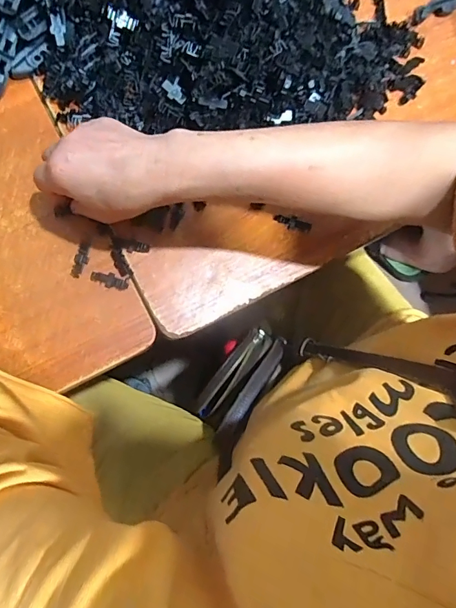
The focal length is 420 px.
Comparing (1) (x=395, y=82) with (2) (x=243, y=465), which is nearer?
(2) (x=243, y=465)

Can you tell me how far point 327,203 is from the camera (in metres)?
0.327

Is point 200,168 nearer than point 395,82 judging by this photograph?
Yes

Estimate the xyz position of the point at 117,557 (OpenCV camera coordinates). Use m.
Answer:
(-0.046, 0.101, 0.168)

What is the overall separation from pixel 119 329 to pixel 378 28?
0.422 metres

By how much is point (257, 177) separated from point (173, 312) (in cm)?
14.9

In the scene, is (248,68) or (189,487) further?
(189,487)

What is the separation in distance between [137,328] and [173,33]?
0.896 feet

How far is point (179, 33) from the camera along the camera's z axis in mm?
373

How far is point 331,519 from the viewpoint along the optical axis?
0.756ft

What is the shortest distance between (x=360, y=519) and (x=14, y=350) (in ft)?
0.982

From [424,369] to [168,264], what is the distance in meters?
0.222

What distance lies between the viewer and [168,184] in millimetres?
302

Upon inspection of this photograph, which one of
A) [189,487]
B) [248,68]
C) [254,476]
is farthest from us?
[189,487]

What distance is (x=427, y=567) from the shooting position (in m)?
0.191

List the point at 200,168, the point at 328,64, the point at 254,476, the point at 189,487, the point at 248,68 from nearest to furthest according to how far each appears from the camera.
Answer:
1. the point at 254,476
2. the point at 200,168
3. the point at 248,68
4. the point at 328,64
5. the point at 189,487

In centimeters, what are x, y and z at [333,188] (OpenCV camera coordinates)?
(7.1, -8.4, 31.6)

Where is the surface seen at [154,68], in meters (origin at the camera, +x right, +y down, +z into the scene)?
(-0.074, -0.225, 0.387)

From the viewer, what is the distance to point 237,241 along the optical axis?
42.4 cm

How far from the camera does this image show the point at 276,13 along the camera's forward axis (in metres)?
0.381

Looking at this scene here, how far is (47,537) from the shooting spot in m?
0.167

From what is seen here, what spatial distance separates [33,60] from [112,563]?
439 mm

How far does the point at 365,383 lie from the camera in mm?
329
